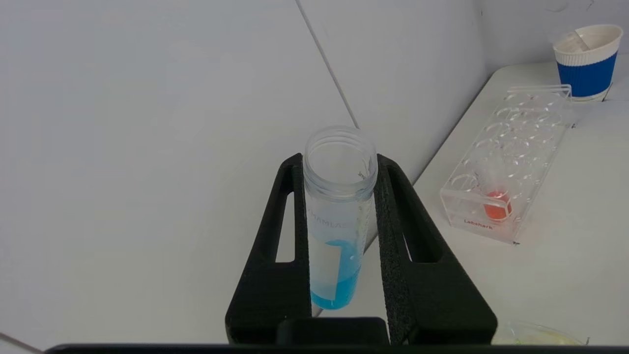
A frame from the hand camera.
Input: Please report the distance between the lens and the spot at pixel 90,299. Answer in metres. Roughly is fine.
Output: 0.28 metres from the camera.
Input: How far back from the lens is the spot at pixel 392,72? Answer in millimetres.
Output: It's about 499 millimetres away.
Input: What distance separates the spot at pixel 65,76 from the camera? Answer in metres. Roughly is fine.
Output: That's 0.26 metres.
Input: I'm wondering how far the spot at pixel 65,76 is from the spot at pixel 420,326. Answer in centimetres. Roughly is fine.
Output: It comes to 32 centimetres.
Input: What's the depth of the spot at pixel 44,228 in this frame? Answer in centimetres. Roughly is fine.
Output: 25 centimetres, roughly.
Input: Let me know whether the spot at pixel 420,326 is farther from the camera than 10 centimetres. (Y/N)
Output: N
